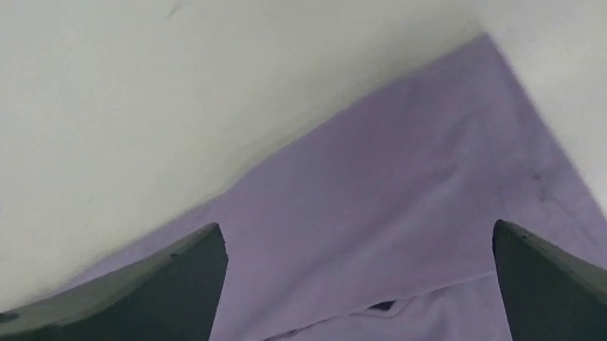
* **claw tip to the shirt at <375, 244> distance:** 14 centimeters.
